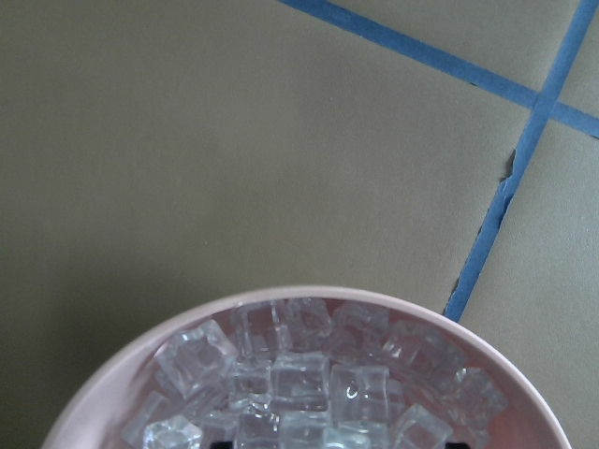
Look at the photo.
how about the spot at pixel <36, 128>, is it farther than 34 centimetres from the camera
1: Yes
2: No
2: No

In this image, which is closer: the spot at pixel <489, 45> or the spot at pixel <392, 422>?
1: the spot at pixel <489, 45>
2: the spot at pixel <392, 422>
2: the spot at pixel <392, 422>

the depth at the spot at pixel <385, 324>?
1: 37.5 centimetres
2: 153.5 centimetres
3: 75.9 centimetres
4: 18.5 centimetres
4: 18.5 centimetres

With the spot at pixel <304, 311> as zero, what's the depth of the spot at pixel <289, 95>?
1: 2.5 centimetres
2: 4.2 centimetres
2: 4.2 centimetres

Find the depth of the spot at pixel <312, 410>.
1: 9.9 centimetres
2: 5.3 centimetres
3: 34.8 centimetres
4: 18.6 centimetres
4: 18.6 centimetres

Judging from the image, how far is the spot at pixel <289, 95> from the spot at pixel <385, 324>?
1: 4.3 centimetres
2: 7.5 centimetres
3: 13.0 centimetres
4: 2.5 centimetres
3: 13.0 centimetres

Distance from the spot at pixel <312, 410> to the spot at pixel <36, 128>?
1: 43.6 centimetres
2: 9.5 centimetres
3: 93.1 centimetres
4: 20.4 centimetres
4: 20.4 centimetres

